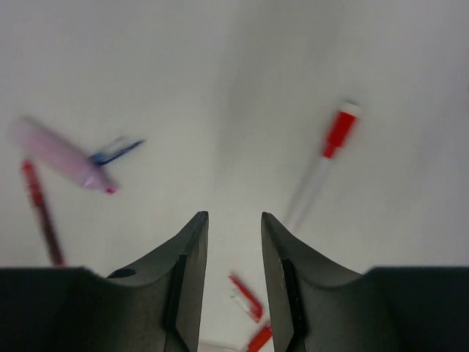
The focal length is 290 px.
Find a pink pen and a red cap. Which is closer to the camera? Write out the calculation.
Pink pen: at (41, 143), depth ≈ 24.6 cm
Red cap: at (347, 115), depth ≈ 20.3 cm
Compare the depths: 20.3 < 24.6
Answer: red cap
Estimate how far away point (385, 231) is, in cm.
22.4
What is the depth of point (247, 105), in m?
0.214
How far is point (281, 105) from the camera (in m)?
0.210
